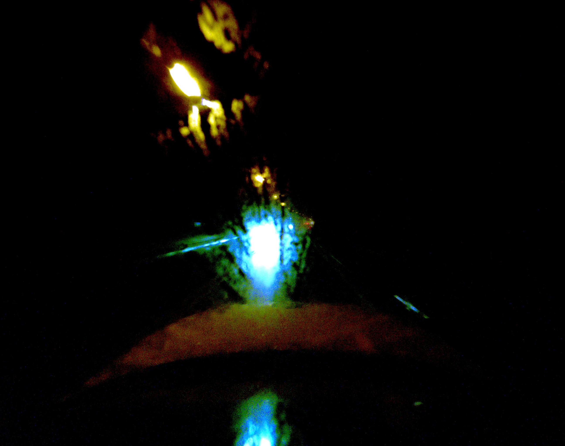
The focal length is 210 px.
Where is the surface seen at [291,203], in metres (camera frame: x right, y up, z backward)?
(0.97, 3.42, -40.08)

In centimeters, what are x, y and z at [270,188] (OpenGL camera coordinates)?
(-161, 328, -2103)

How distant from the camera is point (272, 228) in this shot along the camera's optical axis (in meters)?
25.3

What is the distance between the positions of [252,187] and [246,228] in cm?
1111

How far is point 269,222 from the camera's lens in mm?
25330

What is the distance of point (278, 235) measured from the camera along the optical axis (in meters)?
25.9

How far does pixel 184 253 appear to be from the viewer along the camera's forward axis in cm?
1094

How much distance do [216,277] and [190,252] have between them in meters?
6.29

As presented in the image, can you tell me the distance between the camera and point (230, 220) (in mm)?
24032

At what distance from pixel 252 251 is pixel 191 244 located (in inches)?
221

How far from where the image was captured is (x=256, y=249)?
12278 millimetres

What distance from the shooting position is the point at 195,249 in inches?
483

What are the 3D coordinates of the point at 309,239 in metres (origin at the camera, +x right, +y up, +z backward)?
(2.17, -1.66, -20.28)

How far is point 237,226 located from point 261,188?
853cm

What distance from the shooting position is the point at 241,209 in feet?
93.2

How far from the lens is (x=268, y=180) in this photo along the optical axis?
17254 mm
